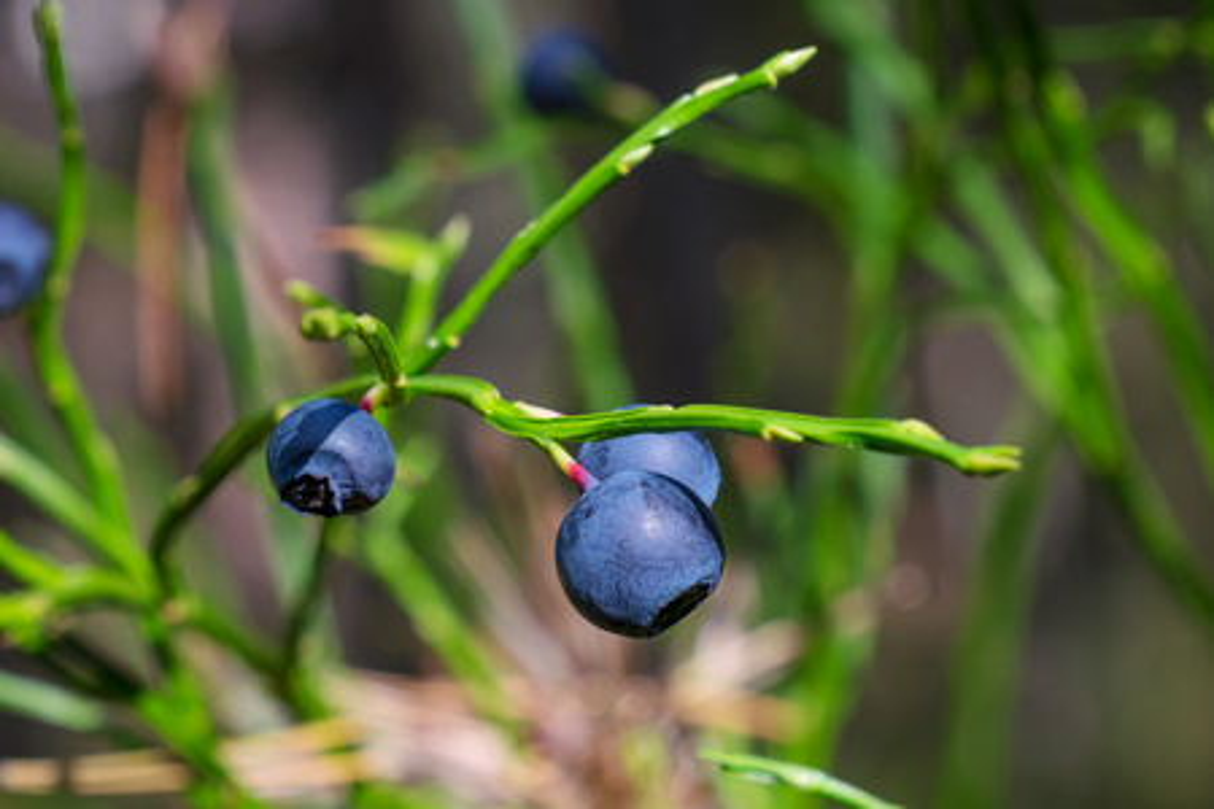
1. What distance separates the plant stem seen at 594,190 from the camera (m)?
around 0.103 meters
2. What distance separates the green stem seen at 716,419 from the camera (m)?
around 0.094 meters
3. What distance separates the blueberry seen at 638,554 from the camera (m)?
around 0.099 meters
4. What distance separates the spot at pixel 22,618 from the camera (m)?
around 0.120 meters
